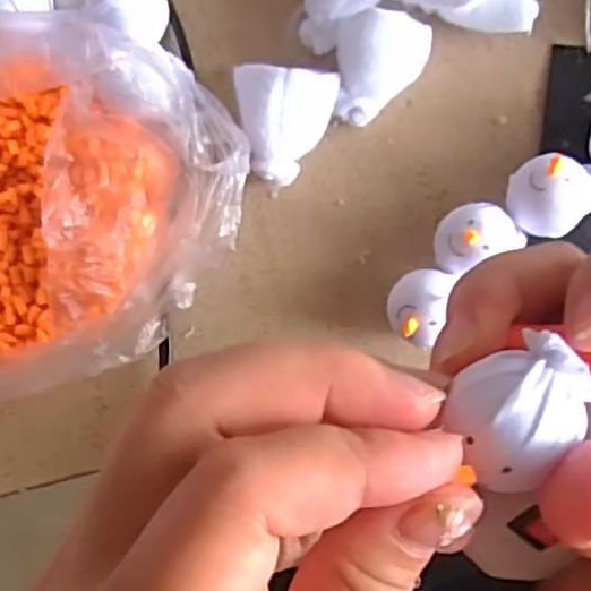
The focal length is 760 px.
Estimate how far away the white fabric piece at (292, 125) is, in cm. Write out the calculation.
Endpoints: (281, 67), (281, 188)
Physical span: about 4.0 cm
Span in the image = 188 - 67 = 121 px
Depth = focal length * physical span / span in the image = 760 * 4.0 / 121 = 25.1 cm
